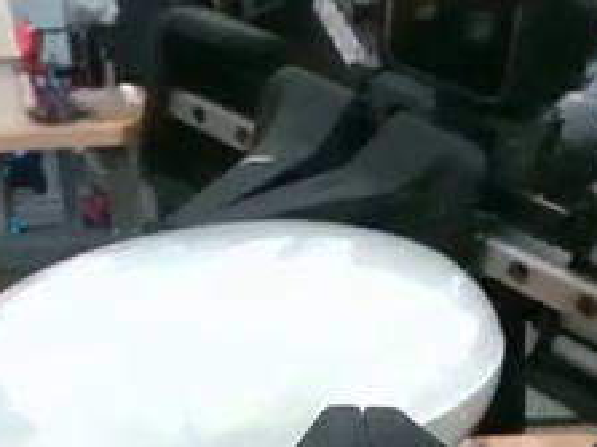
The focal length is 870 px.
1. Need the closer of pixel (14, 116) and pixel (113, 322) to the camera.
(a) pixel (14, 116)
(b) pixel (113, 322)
b
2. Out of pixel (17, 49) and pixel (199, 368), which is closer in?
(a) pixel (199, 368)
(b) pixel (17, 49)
a
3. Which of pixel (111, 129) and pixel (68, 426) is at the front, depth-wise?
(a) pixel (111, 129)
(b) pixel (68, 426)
b
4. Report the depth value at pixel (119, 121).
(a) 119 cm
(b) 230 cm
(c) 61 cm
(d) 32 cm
b
